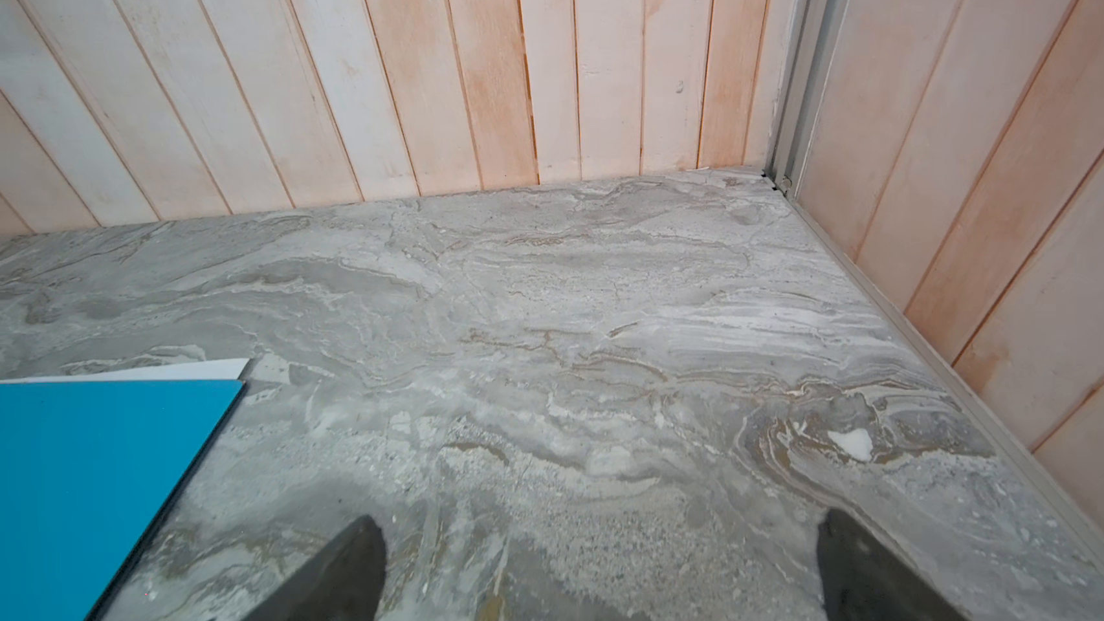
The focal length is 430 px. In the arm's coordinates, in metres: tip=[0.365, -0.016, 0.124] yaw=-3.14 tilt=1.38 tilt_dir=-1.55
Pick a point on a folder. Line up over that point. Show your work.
Folder: pixel (88, 482)
Where the gripper would land: below the image
Gap right in the image ≈ -0.275 m
Gap up in the image ≈ 0.081 m
Image right, in the arm's axes = (cos(yaw), sin(yaw)) = (cos(-3.14), sin(-3.14)) = (-1.000, -0.002)
Image up, in the arm's axes = (-sin(yaw), cos(yaw)) = (0.002, -1.000)
Move = gap right × image right + gap up × image up = -0.275 × (-1.000, -0.002) + 0.081 × (0.002, -1.000) = (0.275, -0.080) m
Target = tip + move = (0.365, -0.016) + (0.275, -0.080) = (0.640, -0.096) m
Length of the move = √(0.275² + (-0.080)²) = 0.286 m
Lined up before the move (within 0.02 m)? 0.286 ≥ 0.02, so no
